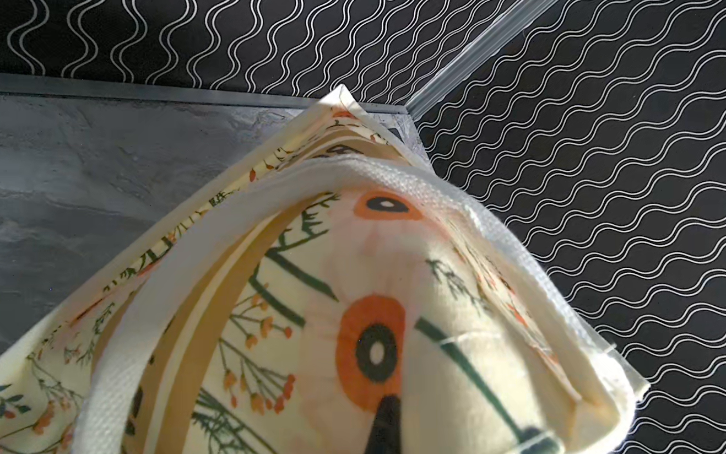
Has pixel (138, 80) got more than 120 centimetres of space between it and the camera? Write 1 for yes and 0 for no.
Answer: 0
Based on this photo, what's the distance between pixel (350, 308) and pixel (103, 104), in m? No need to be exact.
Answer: about 0.48 metres
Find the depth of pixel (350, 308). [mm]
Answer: about 115 millimetres
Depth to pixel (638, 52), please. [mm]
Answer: about 556 millimetres
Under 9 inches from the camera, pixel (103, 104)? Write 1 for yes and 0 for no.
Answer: 0
